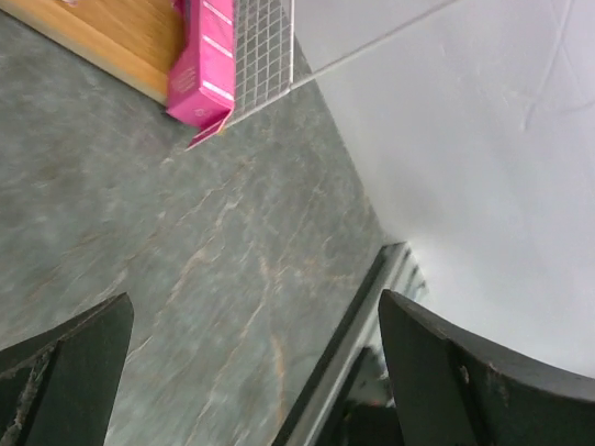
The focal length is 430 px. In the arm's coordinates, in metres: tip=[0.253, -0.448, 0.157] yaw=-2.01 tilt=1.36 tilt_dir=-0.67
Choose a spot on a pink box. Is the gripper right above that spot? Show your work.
Pink box: pixel (203, 74)
Where the gripper would land: (79, 349)
Gap right in the image ~ 0.029 m
Gap up in the image ~ 0.177 m
Image right, in the arm's axes = (cos(yaw), sin(yaw)) = (cos(-2.01), sin(-2.01)) = (-0.425, -0.905)
Image up, in the arm's axes = (-sin(yaw), cos(yaw)) = (0.905, -0.425)
Move = gap right * image right + gap up * image up = 0.029 * (-0.425, -0.905) + 0.177 * (0.905, -0.425) = (0.148, -0.101) m
Goal = tip + move = (0.253, -0.448) + (0.148, -0.101) = (0.401, -0.549) m
Length of the move = sqrt(0.148**2 + (-0.101)**2) = 0.179 m
Lined up (within 0.02 m)? 0.179 >= 0.02, so no
